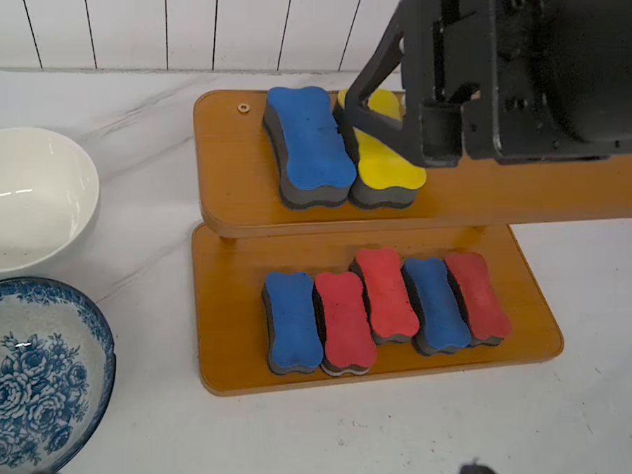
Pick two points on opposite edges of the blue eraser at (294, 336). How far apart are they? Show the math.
Physical size ≈ 6.7 cm
Edges: (288, 274), (298, 371)
Apparent size = sqrt((298 - 288)^2 + (371 - 274)^2) = 98 px
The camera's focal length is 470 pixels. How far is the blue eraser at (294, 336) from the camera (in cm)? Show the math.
Distance = focal length * physical size / apparent size = 470 * 6.7 / 98 = 32.1 cm
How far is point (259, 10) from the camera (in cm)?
50.4
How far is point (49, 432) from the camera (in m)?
0.296
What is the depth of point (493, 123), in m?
0.139
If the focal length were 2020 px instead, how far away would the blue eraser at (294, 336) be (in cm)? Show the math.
Distance = focal length * physical size / apparent size = 2020 * 6.7 / 98 = 138.1 cm
